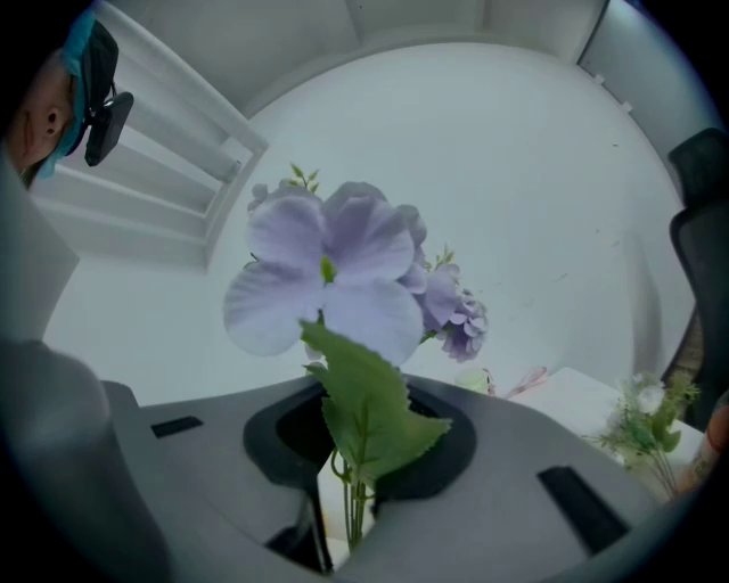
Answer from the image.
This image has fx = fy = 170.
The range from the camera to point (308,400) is 67 mm.
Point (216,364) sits 567 mm from the camera.
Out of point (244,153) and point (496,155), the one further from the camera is point (244,153).
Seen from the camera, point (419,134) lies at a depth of 450 mm.
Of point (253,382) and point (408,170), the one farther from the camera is point (253,382).
